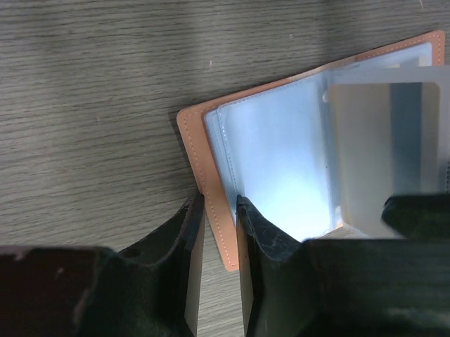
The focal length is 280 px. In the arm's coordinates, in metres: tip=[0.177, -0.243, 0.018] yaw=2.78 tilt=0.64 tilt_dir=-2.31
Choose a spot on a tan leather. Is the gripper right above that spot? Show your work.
Tan leather: pixel (190, 119)
Where the gripper would land: (218, 202)
Gap right in the image ~ -0.015 m
Gap up in the image ~ 0.045 m
Image right, in the arm's axes = (cos(yaw), sin(yaw)) = (cos(2.78), sin(2.78)) = (-0.935, 0.354)
Image up, in the arm's axes = (-sin(yaw), cos(yaw)) = (-0.354, -0.935)
Move = gap right * image right + gap up * image up = -0.015 * (-0.935, 0.354) + 0.045 * (-0.354, -0.935) = (-0.002, -0.047) m
Goal = tip + move = (0.177, -0.243) + (-0.002, -0.047) = (0.175, -0.290) m
Length of the move = sqrt((-0.002)**2 + (-0.047)**2) = 0.047 m
Lined up (within 0.02 m)? 0.047 >= 0.02, so no
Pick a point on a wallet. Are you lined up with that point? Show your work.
Wallet: pixel (314, 144)
Where the gripper would land: (218, 202)
Gap right in the image ~ 0.053 m
Gap up in the image ~ 0.031 m
Image right, in the arm's axes = (cos(yaw), sin(yaw)) = (cos(2.78), sin(2.78)) = (-0.935, 0.354)
Image up, in the arm's axes = (-sin(yaw), cos(yaw)) = (-0.354, -0.935)
Move = gap right * image right + gap up * image up = 0.053 * (-0.935, 0.354) + 0.031 * (-0.354, -0.935) = (-0.061, -0.010) m
Goal = tip + move = (0.177, -0.243) + (-0.061, -0.010) = (0.116, -0.253) m
Length of the move = sqrt((-0.061)**2 + (-0.010)**2) = 0.062 m
Lined up (within 0.02 m)? 0.062 >= 0.02, so no
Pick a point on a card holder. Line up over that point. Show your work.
Card holder: pixel (226, 130)
Where the gripper would land: (218, 202)
Gap right in the image ~ 0.003 m
Gap up in the image ~ 0.040 m
Image right, in the arm's axes = (cos(yaw), sin(yaw)) = (cos(2.78), sin(2.78)) = (-0.935, 0.354)
Image up, in the arm's axes = (-sin(yaw), cos(yaw)) = (-0.354, -0.935)
Move = gap right * image right + gap up * image up = 0.003 * (-0.935, 0.354) + 0.040 * (-0.354, -0.935) = (-0.017, -0.036) m
Goal = tip + move = (0.177, -0.243) + (-0.017, -0.036) = (0.160, -0.279) m
Length of the move = sqrt((-0.017)**2 + (-0.036)**2) = 0.040 m
Lined up already (within 0.02 m)? 0.040 >= 0.02, so no
